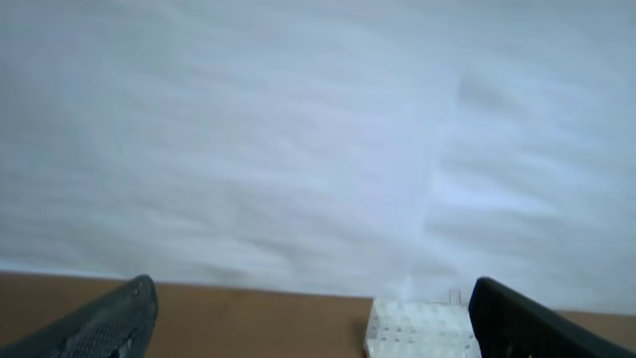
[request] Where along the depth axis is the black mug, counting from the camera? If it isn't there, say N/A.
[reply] N/A
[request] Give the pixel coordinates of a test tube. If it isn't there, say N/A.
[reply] N/A
[request] How far does the rack lie from the point of view of this shot? If it isn't there, say N/A.
[reply] 46.9 centimetres
